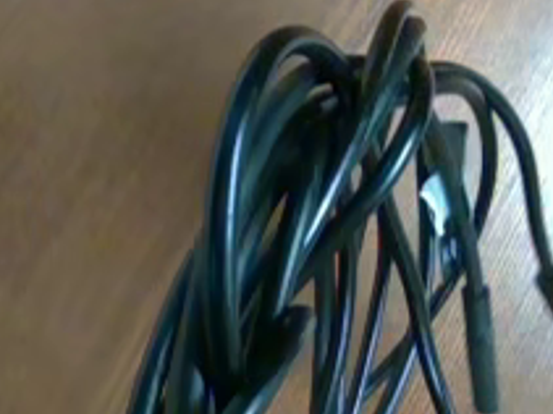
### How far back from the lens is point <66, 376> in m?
0.324

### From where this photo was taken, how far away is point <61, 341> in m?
0.326

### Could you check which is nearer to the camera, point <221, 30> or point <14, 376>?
point <14, 376>

